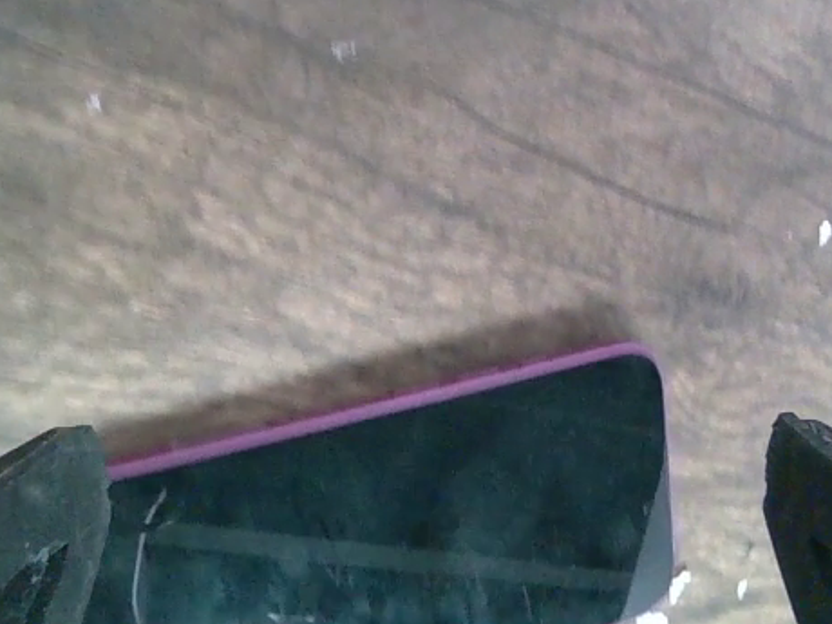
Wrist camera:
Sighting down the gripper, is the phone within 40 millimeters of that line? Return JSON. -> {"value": false}
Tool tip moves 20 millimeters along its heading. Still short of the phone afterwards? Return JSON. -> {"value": true}
